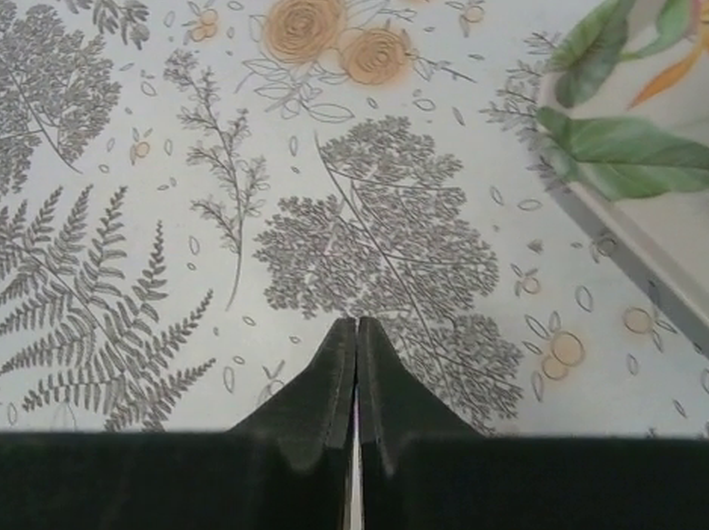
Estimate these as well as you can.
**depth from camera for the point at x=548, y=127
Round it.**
0.20 metres

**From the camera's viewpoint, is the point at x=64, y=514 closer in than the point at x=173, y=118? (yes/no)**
yes

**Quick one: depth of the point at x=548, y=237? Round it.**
0.21 metres

